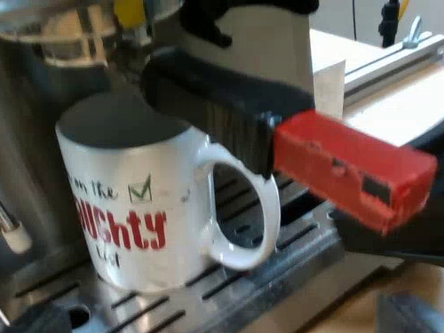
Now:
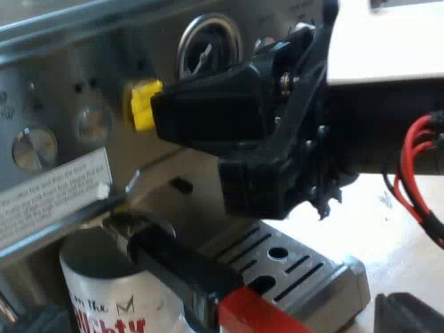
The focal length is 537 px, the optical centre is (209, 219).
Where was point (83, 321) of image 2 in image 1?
[87, 217]
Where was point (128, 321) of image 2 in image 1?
[143, 213]
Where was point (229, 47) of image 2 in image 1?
out of view
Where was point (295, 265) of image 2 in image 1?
hidden
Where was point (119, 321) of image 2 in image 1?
[132, 213]
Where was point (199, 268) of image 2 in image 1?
[245, 89]
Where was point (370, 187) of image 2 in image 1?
[435, 115]
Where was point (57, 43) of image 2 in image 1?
out of view
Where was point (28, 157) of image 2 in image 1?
out of view
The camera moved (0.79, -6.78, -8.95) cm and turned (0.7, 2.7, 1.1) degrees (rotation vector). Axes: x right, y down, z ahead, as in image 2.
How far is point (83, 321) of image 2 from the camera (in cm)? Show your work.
Same point in image 1: (87, 217)
Lens distortion: small
Without the rotation = (87, 217) rotated by (-0.7, -2.7, -1.1) degrees = (60, 226)
Disparity in y = 226 - 321 = -95 px
Pixels from centre = 226 - 219 = 7 px
Depth = (focal length * move down - pixels from centre * move ahead) / disparity = (537 * (-6.78) - 7 * (-8.95)) / (-95) = (-3640.86 - (-62.65)) / (-95) = -3578.21 / (-95) = 37.7 cm
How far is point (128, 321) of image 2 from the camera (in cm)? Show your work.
Same point in image 1: (143, 213)
Lens distortion: small
Without the rotation = (143, 213) rotated by (-0.7, -2.7, -1.1) degrees = (117, 221)
Disparity in y = 221 - 321 = -100 px
Pixels from centre = 221 - 219 = 2 px
Depth = (focal length * move down - pixels from centre * move ahead) / disparity = (537 * (-6.78) - 2 * (-8.95)) / (-100) = (-3640.86 - (-17.9)) / (-100) = -3622.96 / (-100) = 36.2 cm
